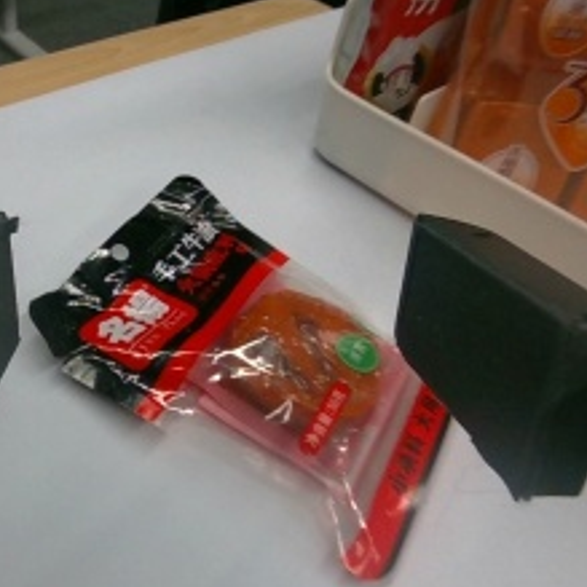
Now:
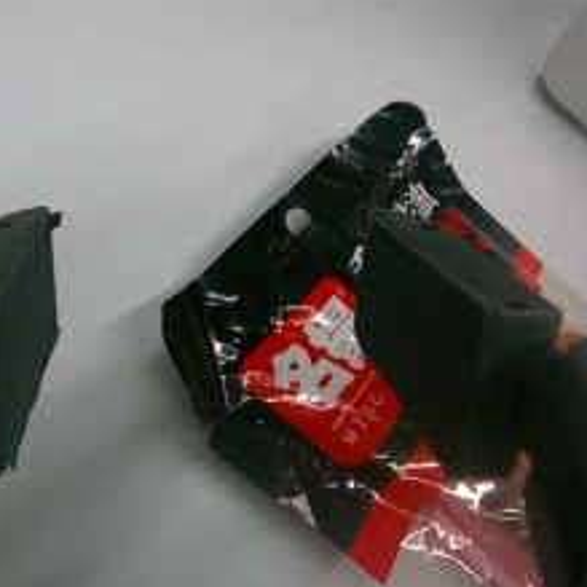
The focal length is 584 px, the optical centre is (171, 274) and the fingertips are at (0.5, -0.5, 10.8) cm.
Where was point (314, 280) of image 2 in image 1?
[128, 281]
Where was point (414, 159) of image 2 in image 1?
[198, 208]
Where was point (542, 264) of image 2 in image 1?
[289, 259]
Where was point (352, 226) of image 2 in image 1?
[155, 250]
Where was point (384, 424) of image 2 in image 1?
[159, 347]
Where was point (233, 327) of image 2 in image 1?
[77, 310]
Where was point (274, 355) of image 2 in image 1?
[101, 322]
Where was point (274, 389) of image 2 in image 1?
[98, 338]
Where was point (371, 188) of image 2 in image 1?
[168, 227]
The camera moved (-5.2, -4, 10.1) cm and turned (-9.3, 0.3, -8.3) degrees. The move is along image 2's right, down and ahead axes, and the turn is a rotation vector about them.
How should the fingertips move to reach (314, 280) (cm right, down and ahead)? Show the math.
Match in image 1: (128, 281)
Lens distortion: small
Without the rotation = (128, 281) rotated by (9.3, -0.3, 8.3) degrees = (131, 179)
Parallax in x = 131 − 314 = -183 px
Pixels from centre = 131 − 171 = -40 px
Depth = (focal length × move right − pixels from centre × move ahead) / parallax = (584 × (-5.2) − (-40) × 10.1) / (-183) = (-3036.8 − (-404)) / (-183) = -2632.8 / (-183) = 14.4 cm
Right of the camera = (x − centre x) × depth / focal length = (314 − 171) × 14.4 / 584 = 3.5 cm
Down from the camera = (y − centre y) × depth / focal length = (280 − 274) × 14.4 / 584 = 0.1 cm
From the fingertips = (right, down, depth) − fingertips = (3.5, 0.1, 14.4) − (0.5, -0.5, 10.8) = (3.0, 0.6, 3.6) cm
Is that point where the fingertips would close? no
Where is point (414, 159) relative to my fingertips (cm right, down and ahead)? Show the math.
Match in image 1: (198, 208)
Lens distortion: small
Without the rotation = (198, 208) rotated by (9.3, -0.3, 8.3) degrees = (212, 114)
Parallax in x = 212 − 414 = -202 px
Pixels from centre = 212 − 171 = 41 px
Depth = (focal length × move right − pixels from centre × move ahead) / parallax = (584 × (-5.2) − 41 × 10.1) / (-202) = (-3036.8 − 414.1) / (-202) = -3450.9 / (-202) = 17.1 cm
Right of the camera = (x − centre x) × depth / focal length = (414 − 171) × 17.1 / 584 = 7.1 cm
Down from the camera = (y − centre y) × depth / focal length = (159 − 274) × 17.1 / 584 = -3.4 cm
From the fingertips = (right, down, depth) − fingertips = (7.1, -3.4, 17.1) − (0.5, -0.5, 10.8) = (6.6, -2.9, 6.3) cm
Is that point where the fingertips would close? no
